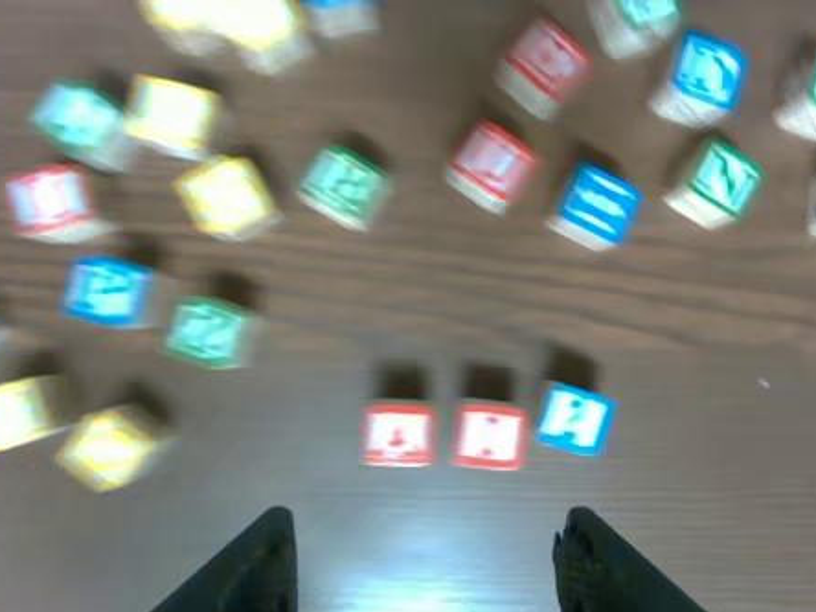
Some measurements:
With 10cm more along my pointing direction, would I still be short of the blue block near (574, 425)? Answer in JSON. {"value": true}
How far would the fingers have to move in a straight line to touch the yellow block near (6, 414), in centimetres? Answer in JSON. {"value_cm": 28.6}
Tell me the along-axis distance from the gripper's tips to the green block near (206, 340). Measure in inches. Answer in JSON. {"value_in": 7.6}
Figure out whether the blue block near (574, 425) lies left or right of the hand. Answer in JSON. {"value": "right"}
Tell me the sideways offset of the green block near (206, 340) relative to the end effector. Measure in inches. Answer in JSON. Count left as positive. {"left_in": 4.2}
